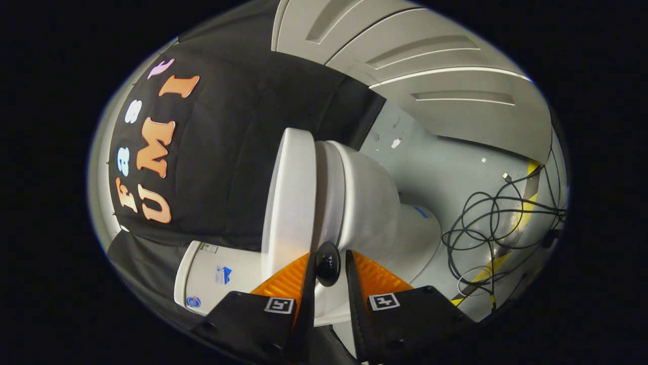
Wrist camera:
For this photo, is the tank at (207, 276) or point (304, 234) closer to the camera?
Point (304, 234) is the nearer one.
